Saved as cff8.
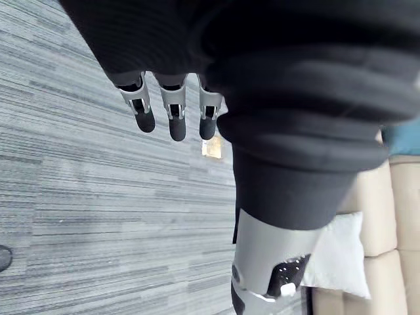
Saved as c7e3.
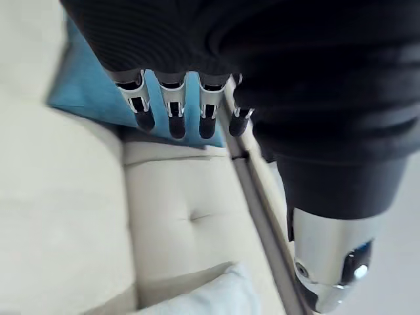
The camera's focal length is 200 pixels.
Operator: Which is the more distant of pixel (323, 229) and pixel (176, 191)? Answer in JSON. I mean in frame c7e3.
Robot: {"estimate": "pixel (176, 191)"}
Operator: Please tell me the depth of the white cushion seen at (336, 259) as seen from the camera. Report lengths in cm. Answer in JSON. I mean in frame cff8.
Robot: {"estimate_cm": 110.3}
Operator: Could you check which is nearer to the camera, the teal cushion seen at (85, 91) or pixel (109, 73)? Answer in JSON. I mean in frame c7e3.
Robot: {"estimate": "pixel (109, 73)"}
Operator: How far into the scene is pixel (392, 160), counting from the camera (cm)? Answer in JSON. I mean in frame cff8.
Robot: {"estimate_cm": 133.3}
